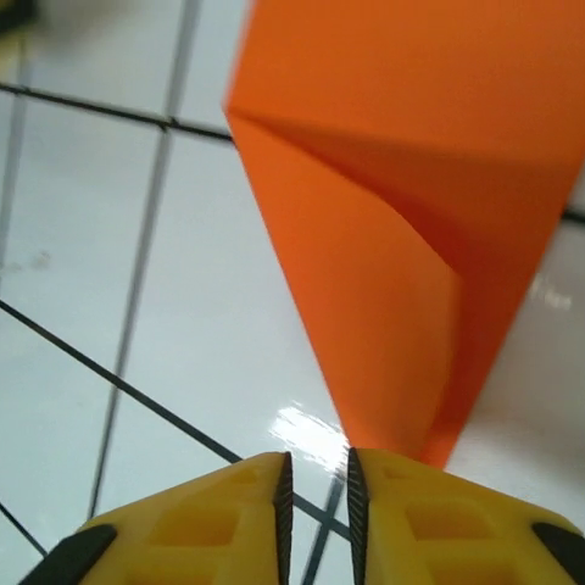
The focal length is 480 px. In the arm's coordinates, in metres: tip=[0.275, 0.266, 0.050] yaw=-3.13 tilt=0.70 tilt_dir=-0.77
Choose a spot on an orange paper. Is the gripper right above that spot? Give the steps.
Orange paper: at (414, 139)
Where the gripper would land: (398, 427)
Gap right in the image ≈ 0.007 m
Gap up in the image ≈ 0.075 m
Image right, in the arm's axes = (cos(yaw), sin(yaw)) = (cos(-3.13), sin(-3.13)) = (-1.000, -0.012)
Image up, in the arm's axes = (-sin(yaw), cos(yaw)) = (0.012, -1.000)
Move = gap right × image right + gap up × image up = 0.007 × (-1.000, -0.012) + 0.075 × (0.012, -1.000) = (-0.006, -0.075) m
Target = tip + move = (0.275, 0.266) + (-0.006, -0.075) = (0.269, 0.191) m
Length of the move = √((-0.006)² + (-0.075)²) = 0.075 m
Lined up (within 0.02 m)? 0.075 ≥ 0.02, so no
